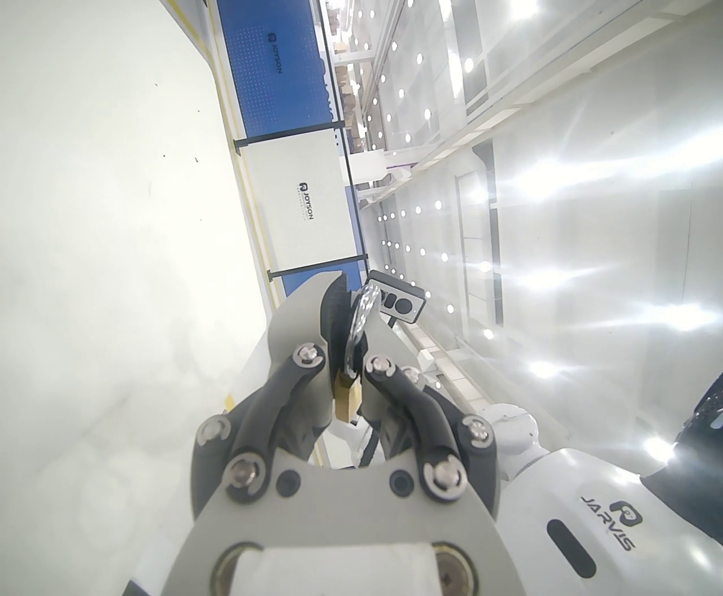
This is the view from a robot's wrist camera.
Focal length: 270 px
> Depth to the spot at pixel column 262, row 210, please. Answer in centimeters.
266.1 centimeters
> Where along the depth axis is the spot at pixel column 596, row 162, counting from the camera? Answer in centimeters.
256.4 centimeters
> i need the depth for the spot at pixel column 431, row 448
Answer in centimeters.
7.6 centimeters
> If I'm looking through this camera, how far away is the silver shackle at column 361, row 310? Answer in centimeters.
14.3 centimeters
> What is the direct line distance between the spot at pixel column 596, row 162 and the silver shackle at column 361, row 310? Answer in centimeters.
373.4 centimeters
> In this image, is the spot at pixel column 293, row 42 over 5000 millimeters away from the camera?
no
